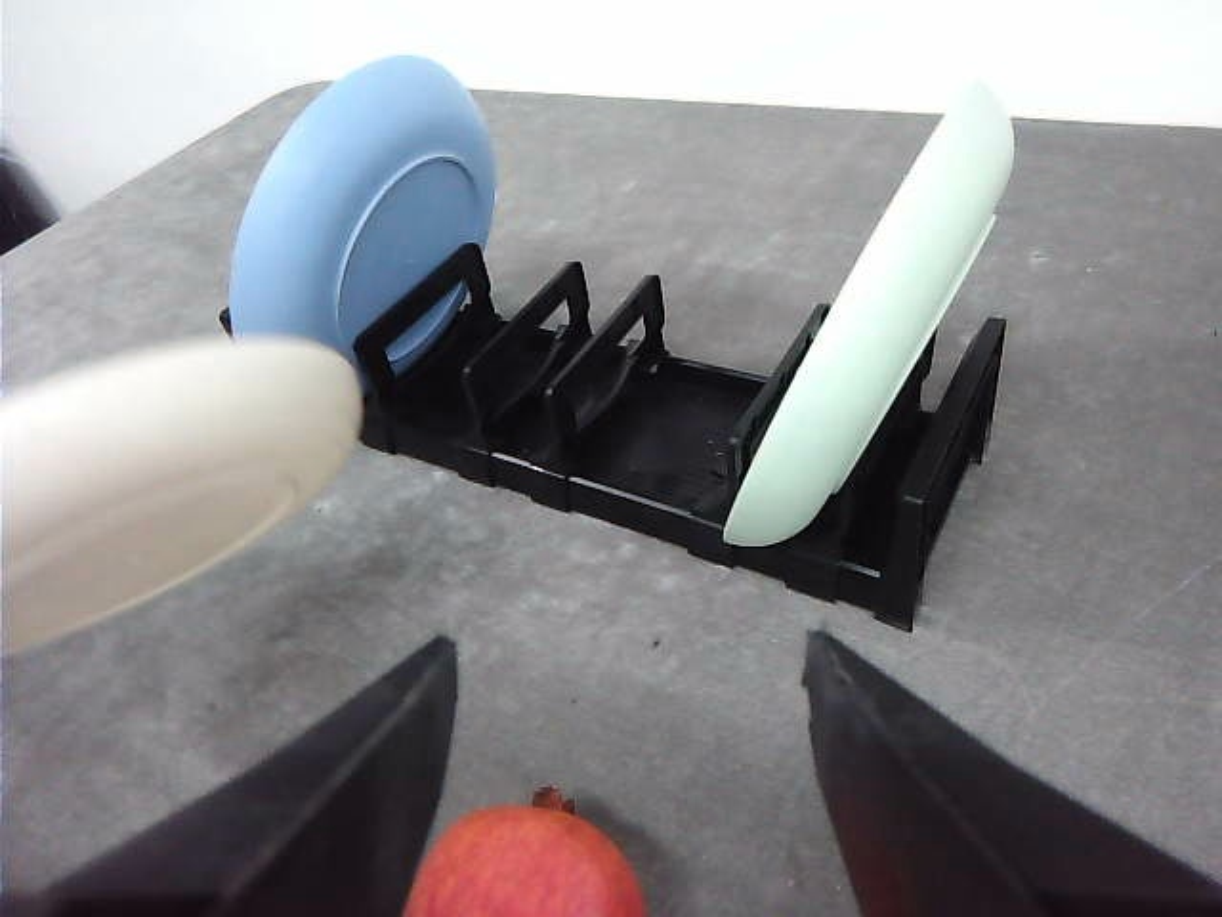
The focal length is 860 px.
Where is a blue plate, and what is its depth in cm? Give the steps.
Position in the image: (375, 186)
Edge pixels: (233, 322), (475, 102)
Span in pixels = sqrt((475 - 233)^2 + (322 - 102)^2) = 327 px
Actual span ≈ 16.6 cm
Depth = focal length * actual span / span in pixels = 860 * 16.6 / 327 = 43.7 cm
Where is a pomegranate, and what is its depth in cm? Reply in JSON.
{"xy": [506, 860], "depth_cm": 24.9}
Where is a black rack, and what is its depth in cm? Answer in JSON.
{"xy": [631, 434], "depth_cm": 46.9}
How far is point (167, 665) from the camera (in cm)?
41.5
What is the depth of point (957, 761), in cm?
8.7
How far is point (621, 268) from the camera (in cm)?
60.4
